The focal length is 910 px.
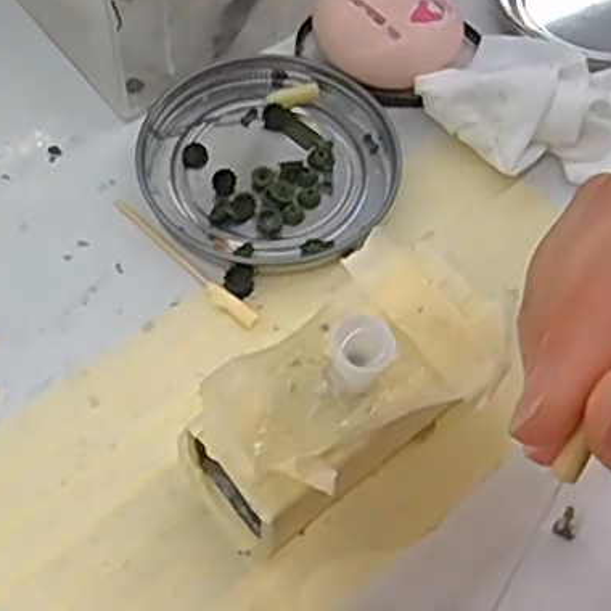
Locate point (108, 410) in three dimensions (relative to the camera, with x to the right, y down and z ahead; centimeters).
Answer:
(-5.3, 2.8, 24.5)

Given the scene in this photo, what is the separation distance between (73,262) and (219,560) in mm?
96

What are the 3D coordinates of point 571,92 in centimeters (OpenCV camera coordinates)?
(8.1, -6.5, 27.7)

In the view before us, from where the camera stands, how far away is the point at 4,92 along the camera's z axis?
0.294 meters

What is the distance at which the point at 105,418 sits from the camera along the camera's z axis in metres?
0.243

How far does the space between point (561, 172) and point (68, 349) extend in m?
0.161

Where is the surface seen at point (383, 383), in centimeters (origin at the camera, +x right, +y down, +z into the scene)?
(1.8, 1.8, 21.7)

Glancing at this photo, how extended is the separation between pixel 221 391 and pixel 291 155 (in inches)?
4.28

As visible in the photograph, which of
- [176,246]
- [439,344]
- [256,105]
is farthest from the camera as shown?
[256,105]

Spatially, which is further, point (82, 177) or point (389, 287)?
point (82, 177)

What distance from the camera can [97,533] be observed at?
8.99 inches

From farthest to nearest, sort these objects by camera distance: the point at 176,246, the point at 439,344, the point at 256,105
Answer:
the point at 256,105 → the point at 176,246 → the point at 439,344

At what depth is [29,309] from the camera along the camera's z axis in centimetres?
25.7

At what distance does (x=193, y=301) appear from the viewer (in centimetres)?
26.1

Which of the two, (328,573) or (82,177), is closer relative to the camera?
(328,573)

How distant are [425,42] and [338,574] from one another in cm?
16.5

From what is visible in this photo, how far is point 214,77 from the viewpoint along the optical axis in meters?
0.296

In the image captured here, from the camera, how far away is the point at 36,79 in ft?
0.974

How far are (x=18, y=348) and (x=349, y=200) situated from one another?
0.353 ft

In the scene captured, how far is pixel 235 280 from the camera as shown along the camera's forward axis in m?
0.261

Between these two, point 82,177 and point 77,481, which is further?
point 82,177

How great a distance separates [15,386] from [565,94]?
18.2cm

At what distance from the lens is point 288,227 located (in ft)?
0.904
